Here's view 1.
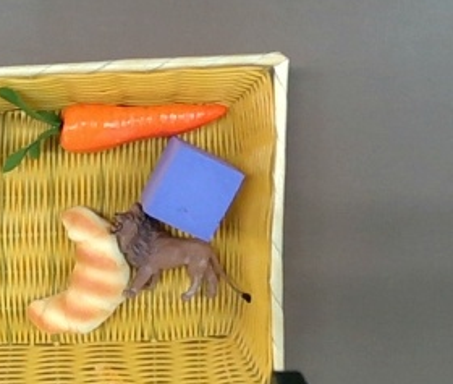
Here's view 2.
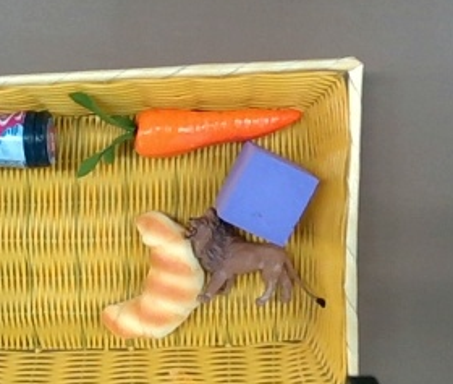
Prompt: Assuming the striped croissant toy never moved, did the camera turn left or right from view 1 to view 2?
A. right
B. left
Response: B

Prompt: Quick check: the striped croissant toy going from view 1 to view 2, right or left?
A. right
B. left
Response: A

